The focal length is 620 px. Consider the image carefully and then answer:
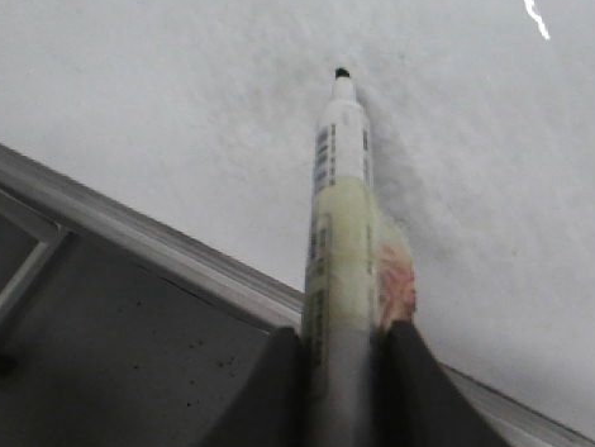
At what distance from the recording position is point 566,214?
6.83 inches

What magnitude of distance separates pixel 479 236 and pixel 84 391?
1.098 m

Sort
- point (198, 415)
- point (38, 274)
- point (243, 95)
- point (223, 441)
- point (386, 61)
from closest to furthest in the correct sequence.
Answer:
point (223, 441) → point (386, 61) → point (243, 95) → point (198, 415) → point (38, 274)

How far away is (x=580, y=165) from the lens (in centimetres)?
16.6

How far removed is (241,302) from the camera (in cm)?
24.9

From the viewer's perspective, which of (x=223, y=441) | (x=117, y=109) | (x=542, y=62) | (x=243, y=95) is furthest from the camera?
(x=117, y=109)

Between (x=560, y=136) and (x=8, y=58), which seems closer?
(x=560, y=136)

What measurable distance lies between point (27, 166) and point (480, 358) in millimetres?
208

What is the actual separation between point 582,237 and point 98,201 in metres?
0.191

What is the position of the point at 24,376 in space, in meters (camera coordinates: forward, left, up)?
(1.186, 0.497, -0.279)

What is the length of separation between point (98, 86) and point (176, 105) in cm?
3.6

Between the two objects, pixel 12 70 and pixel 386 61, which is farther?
pixel 12 70

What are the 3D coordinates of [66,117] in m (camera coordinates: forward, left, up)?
(0.255, 0.092, 0.043)

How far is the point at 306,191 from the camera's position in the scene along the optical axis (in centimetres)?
21.4

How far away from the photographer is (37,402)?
1163mm

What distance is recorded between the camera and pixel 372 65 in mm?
183

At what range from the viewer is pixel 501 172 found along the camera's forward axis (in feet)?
0.583

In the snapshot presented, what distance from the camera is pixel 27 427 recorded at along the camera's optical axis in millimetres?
1147

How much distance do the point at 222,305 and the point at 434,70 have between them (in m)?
0.130

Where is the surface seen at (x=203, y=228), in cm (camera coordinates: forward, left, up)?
(24.5, 3.7, -0.2)

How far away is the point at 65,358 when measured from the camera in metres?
1.184

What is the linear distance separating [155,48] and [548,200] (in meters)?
0.141

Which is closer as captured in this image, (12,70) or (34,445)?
(12,70)
